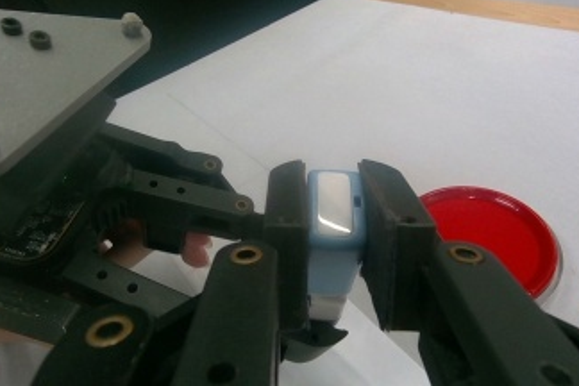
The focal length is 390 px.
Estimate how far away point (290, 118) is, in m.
0.340
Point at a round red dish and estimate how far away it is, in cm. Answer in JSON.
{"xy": [481, 217], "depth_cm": 20.5}
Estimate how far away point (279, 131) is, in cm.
33.0
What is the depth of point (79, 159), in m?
0.131
